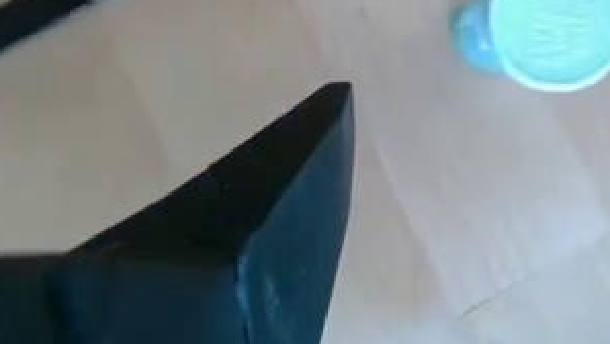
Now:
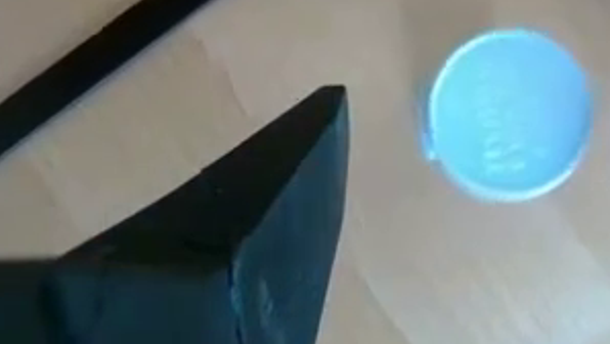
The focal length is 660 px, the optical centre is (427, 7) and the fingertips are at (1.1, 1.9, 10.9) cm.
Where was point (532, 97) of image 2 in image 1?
[582, 5]
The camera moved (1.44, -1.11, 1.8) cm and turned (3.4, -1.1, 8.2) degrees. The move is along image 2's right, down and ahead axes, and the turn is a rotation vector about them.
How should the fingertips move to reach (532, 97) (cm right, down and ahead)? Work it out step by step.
Same point in image 1: (582, 5)
Lens distortion: small
With the camera's turn undone = (582, 5) rotated by (-3.4, 1.1, -8.2) degrees = (596, 21)
Parallax in y = 21 − 97 = -76 px
Pixels from centre = 21 − 7 = 14 px
Depth = (focal length × move down − pixels from centre × move ahead) / parallax = (660 × (-1.11) − 14 × 1.8) / (-76) = (-732.6 − 25.2) / (-76) = -757.8 / (-76) = 10.0 cm
Right of the camera = (x − centre x) × depth / focal length = (532 − 427) × 10.0 / 660 = 1.6 cm
Down from the camera = (y − centre y) × depth / focal length = (97 − 7) × 10.0 / 660 = 1.4 cm
From the fingertips = (right, down, depth) − fingertips = (1.6, 1.4, 10.0) − (1.1, 1.9, 10.9) = (0.5, -0.5, -0.9) cm
Would closing now pinch that exact spot? yes
